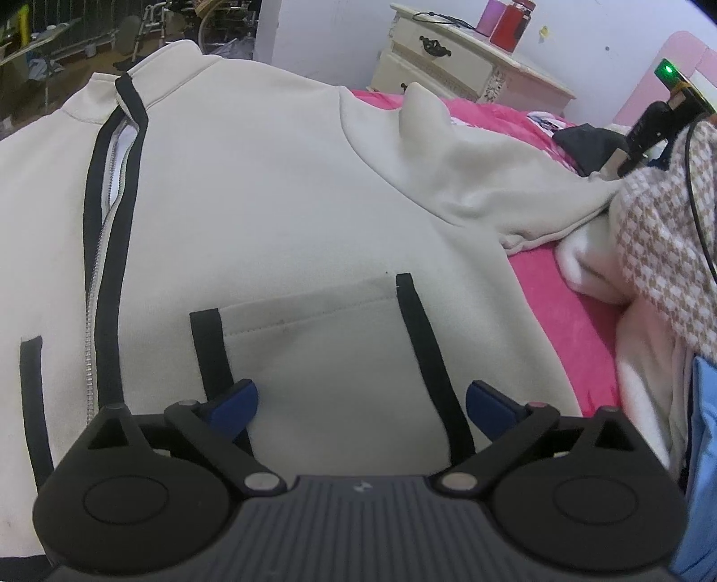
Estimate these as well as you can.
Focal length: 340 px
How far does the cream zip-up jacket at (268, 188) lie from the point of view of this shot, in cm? Roughly 20 cm.
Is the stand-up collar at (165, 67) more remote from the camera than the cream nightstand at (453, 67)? No.
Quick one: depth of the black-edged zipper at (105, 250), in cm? Roughly 15 cm.
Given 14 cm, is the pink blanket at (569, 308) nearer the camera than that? No.
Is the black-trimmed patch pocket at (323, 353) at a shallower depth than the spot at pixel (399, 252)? Yes.
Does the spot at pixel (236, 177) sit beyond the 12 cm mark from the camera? Yes.
